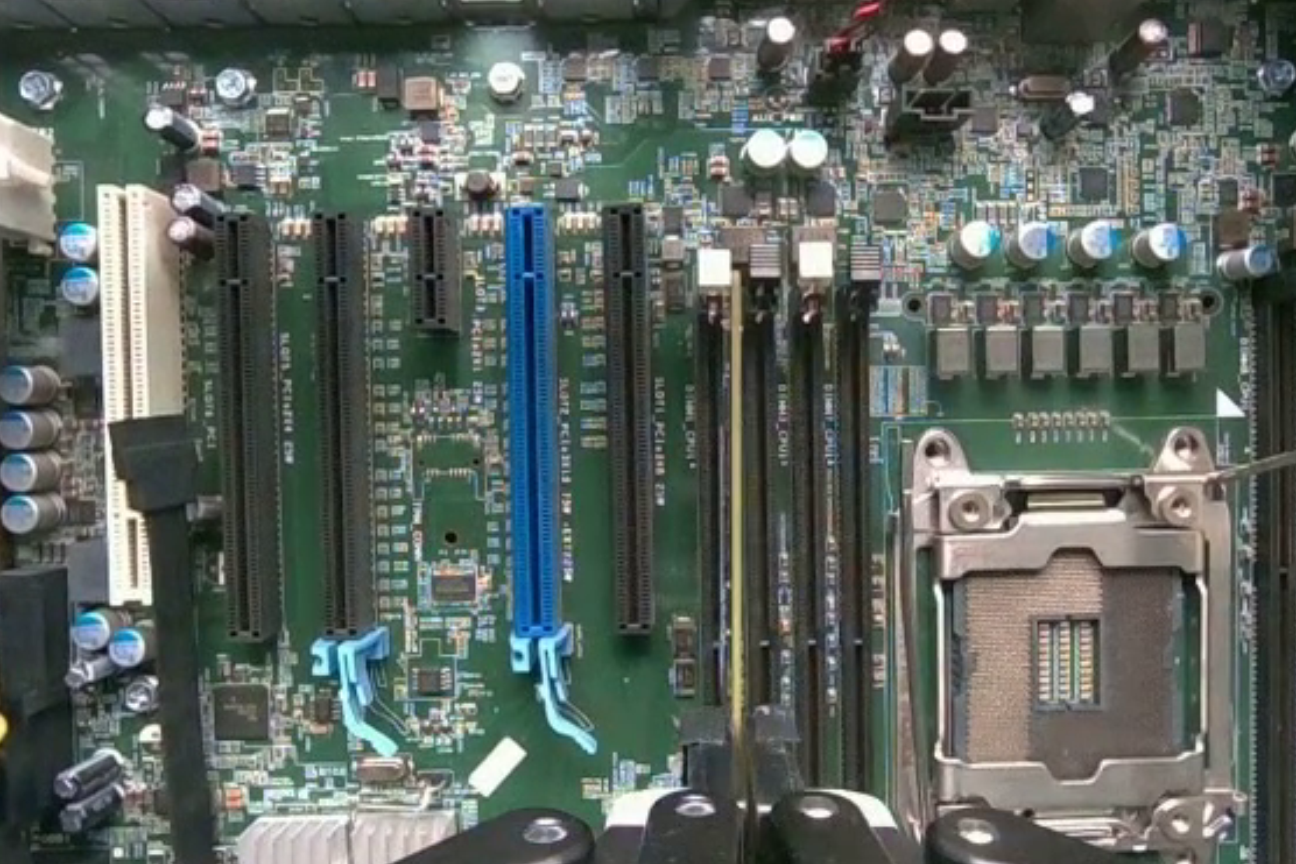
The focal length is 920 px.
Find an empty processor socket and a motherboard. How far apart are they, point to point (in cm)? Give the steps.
Empty processor socket: at (1066, 632), depth ~ 20.3 cm
Motherboard: at (460, 459), depth ~ 20.2 cm
Offset across the image ~ 13.9 cm
Depth offset = 20.3 - 20.2 = 0.1 cm
Straight-line distance = sqrt(offset across the image**2 + depth offset**2) = sqrt(13.9**2 + 0.1**2) = 13.9 cm
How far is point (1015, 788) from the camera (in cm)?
20.1
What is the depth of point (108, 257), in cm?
18.4
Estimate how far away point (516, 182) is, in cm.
20.1
